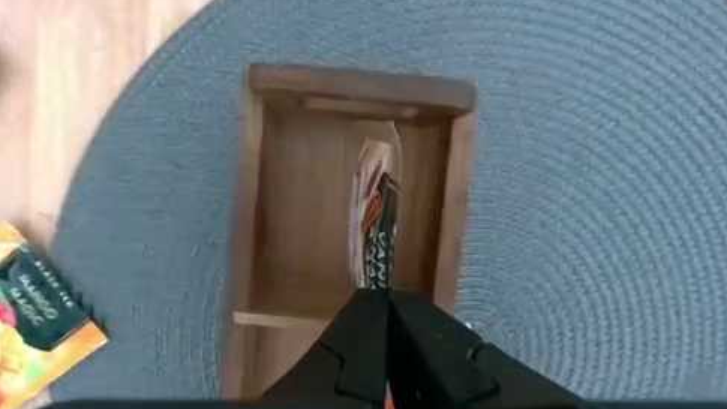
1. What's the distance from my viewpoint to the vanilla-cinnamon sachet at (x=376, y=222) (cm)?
Around 11.7cm
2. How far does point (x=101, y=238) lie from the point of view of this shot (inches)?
Around 8.0in
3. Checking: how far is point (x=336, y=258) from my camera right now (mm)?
Around 204mm
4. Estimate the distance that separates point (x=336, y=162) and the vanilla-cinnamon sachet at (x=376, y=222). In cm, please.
Around 8.8cm
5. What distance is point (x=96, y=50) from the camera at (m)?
Around 0.200m
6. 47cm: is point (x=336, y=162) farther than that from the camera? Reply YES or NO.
NO
